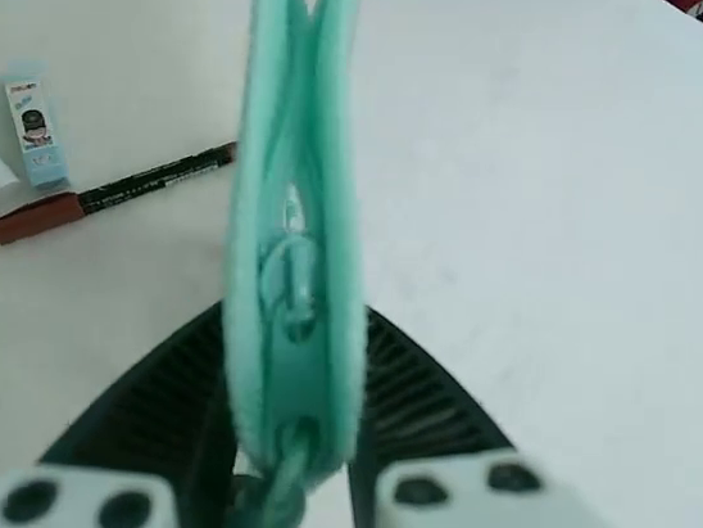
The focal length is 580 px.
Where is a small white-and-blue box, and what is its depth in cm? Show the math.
Pixel: (46, 167)
Edge pixels: (23, 77), (51, 187)
Apparent span = sqrt((51 - 23)^2 + (187 - 77)^2) = 114 px
Real span: about 5.5 cm
Distance = focal length * real span / apparent span = 580 * 5.5 / 114 = 28.0 cm
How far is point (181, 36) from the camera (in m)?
0.313
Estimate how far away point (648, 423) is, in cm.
32.0
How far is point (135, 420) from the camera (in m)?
0.090
